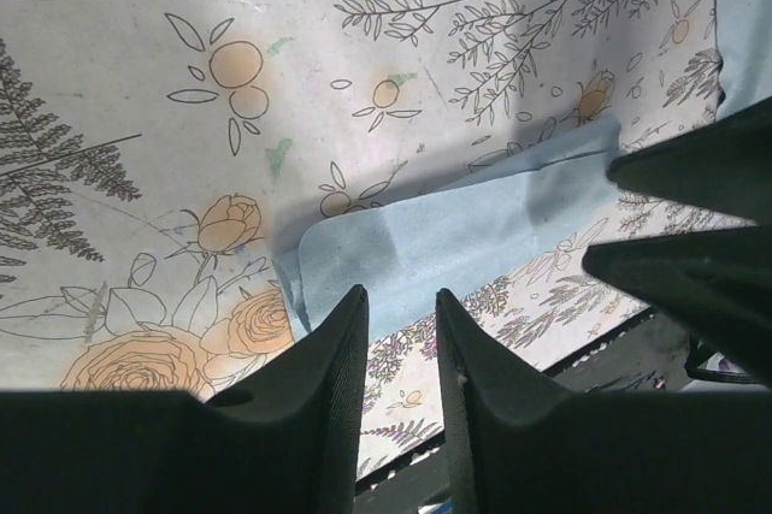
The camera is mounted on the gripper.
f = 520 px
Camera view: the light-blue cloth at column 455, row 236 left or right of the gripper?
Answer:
right
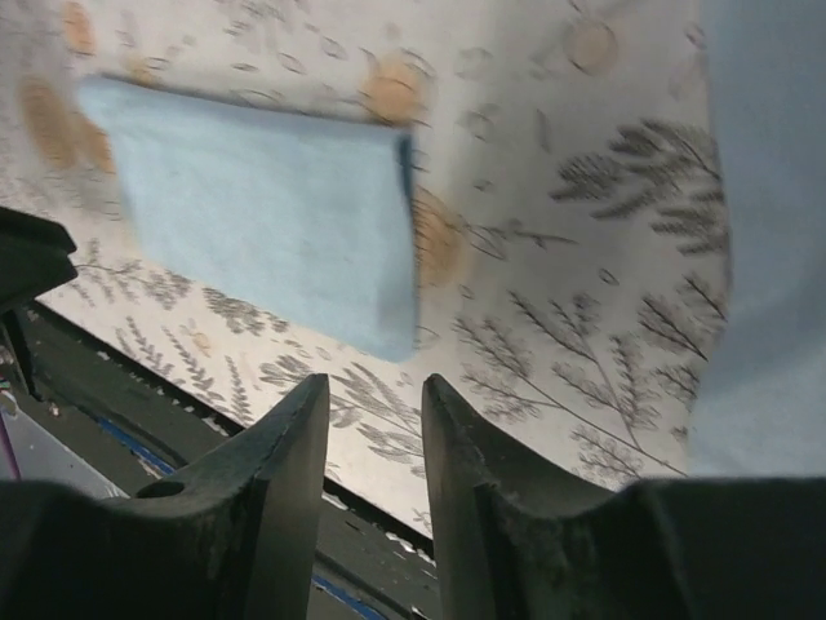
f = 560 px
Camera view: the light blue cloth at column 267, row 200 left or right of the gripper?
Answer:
left
